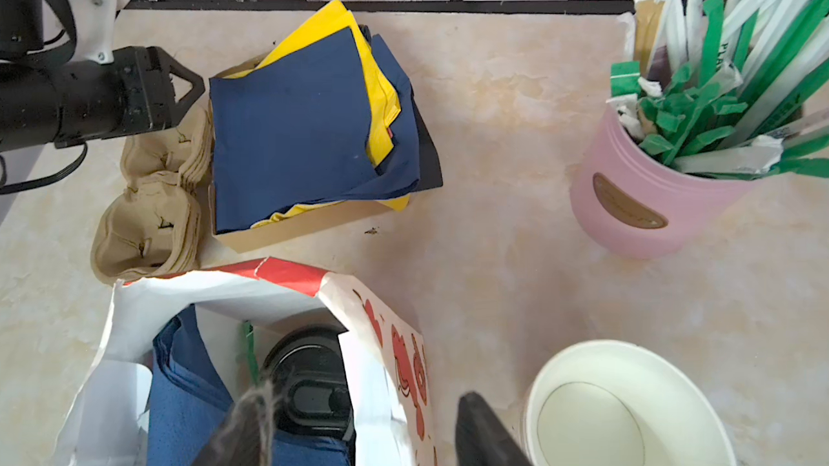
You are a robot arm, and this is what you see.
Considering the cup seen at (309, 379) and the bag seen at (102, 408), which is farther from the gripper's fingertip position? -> The cup.
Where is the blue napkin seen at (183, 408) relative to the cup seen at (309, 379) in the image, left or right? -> Left.
